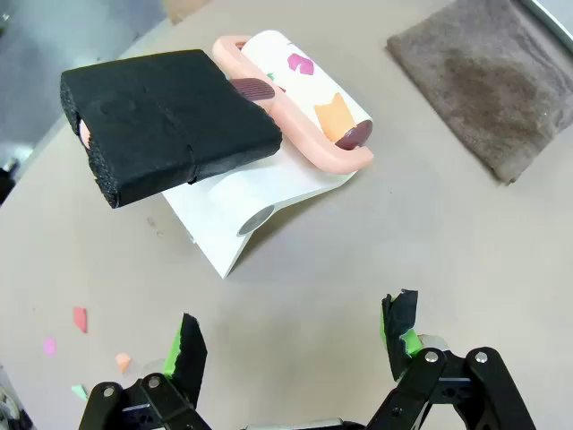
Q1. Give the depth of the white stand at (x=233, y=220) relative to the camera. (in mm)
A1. 157 millimeters

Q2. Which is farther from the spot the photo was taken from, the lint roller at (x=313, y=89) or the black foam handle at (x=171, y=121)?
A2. the lint roller

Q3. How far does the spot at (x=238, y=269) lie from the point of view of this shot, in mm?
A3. 244 millimeters

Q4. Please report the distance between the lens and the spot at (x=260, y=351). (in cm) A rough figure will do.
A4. 24 centimeters

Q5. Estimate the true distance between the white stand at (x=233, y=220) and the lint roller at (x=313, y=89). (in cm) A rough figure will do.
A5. 10 centimeters

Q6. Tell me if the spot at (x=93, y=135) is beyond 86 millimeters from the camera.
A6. yes

